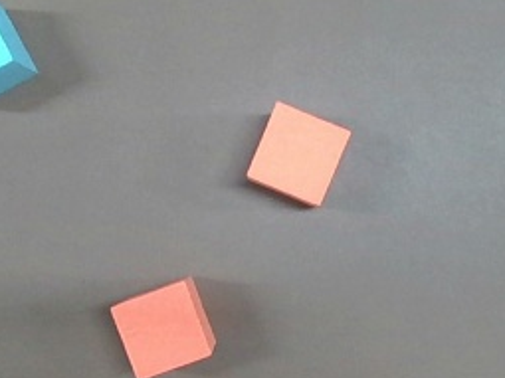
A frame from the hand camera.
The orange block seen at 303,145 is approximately 2.3 inches in width.
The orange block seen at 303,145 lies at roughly 22.0 inches from the camera.
